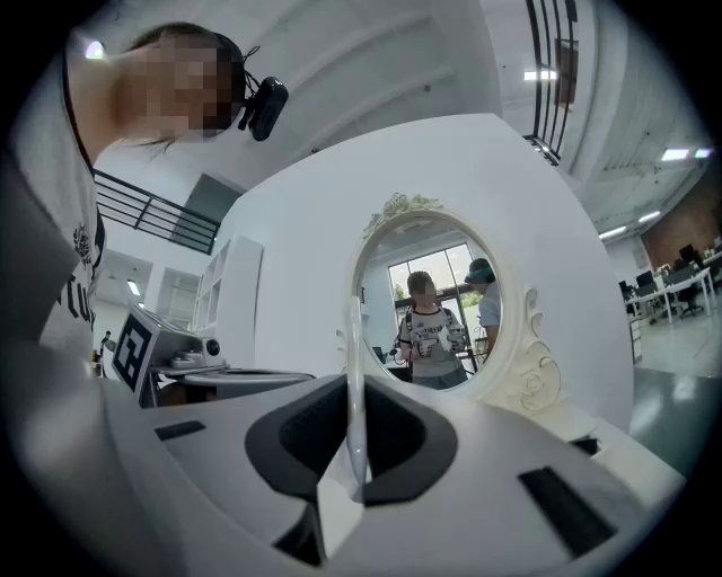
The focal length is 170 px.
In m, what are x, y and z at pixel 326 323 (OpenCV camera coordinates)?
(-0.140, 0.149, 0.677)

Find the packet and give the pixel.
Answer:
[358, 339]

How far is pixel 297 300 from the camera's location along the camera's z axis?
81.2 centimetres

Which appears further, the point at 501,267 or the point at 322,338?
the point at 322,338

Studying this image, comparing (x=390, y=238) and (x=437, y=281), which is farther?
(x=390, y=238)

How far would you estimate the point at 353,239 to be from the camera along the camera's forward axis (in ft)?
2.332

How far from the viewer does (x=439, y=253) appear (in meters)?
0.524

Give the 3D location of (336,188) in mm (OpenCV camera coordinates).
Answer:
(-136, -559, 877)

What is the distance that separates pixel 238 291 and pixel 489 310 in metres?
1.259

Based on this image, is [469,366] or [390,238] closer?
[469,366]

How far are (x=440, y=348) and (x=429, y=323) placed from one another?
8.0cm

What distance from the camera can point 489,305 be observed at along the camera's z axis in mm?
406

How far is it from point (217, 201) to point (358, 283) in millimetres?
4237

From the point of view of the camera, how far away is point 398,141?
0.730 metres

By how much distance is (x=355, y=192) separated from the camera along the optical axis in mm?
783

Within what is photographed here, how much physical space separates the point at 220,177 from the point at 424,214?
14.658 ft

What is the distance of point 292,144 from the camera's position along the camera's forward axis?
3160 millimetres

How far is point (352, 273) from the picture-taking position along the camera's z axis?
601 millimetres
